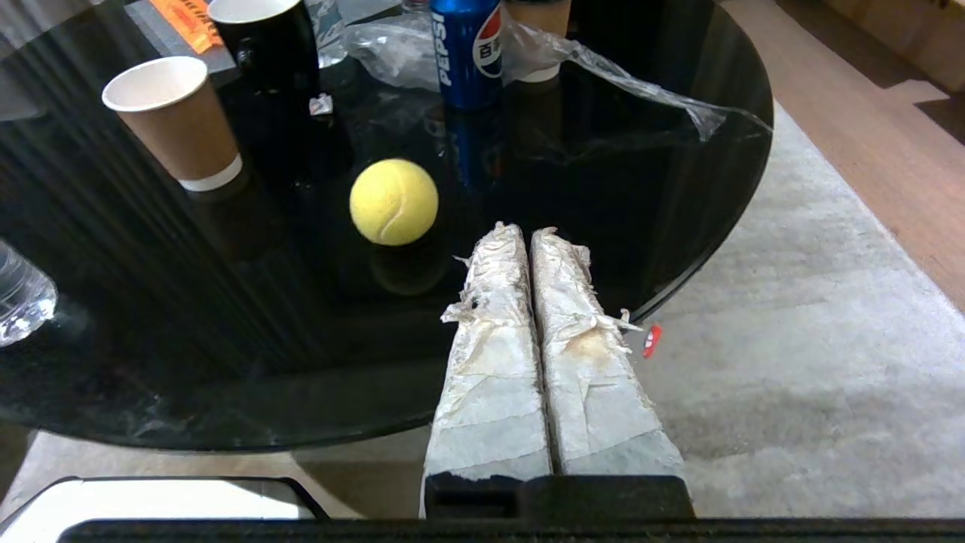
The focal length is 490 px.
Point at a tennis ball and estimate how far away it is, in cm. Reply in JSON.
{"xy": [393, 200], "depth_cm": 34.3}
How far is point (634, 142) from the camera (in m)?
0.451
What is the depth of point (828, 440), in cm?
68.2
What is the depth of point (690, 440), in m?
0.693
